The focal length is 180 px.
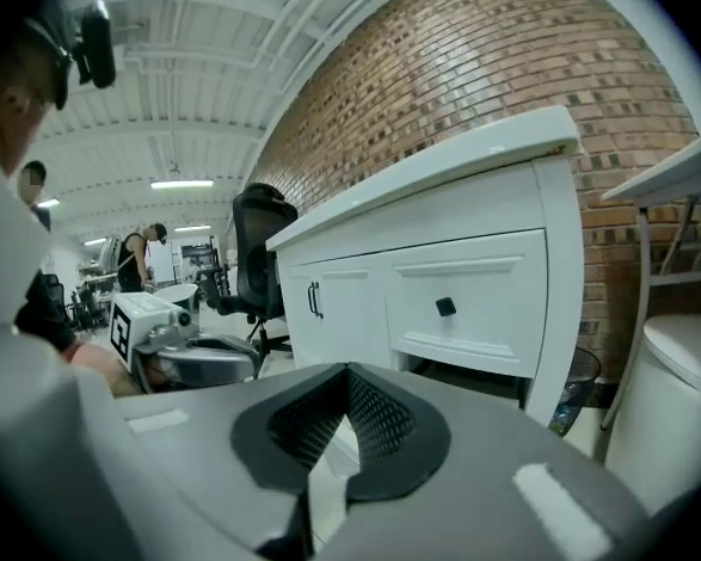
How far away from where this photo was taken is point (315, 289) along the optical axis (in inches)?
24.00

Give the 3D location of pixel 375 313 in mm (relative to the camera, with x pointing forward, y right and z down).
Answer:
(418, 59, 77)

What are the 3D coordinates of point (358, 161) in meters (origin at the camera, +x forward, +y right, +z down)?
(0.909, 0.050, -0.674)

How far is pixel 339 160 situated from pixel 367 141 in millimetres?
243

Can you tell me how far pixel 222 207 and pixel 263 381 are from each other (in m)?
4.902

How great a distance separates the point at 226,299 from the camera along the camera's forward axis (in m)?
0.953

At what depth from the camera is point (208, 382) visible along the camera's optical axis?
0.132 metres

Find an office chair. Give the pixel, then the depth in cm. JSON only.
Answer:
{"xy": [256, 252], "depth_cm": 93.7}

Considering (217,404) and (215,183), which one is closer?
(217,404)

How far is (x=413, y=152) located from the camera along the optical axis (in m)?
0.669

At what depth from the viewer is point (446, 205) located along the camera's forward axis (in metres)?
0.250

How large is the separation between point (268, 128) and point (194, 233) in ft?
11.396

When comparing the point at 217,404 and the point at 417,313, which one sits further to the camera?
the point at 417,313

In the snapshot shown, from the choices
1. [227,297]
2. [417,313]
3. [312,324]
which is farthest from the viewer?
[227,297]

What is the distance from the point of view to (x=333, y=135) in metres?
1.004

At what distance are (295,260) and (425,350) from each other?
559mm

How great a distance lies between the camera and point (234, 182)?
3.139 m

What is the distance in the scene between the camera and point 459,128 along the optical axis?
1.651 feet
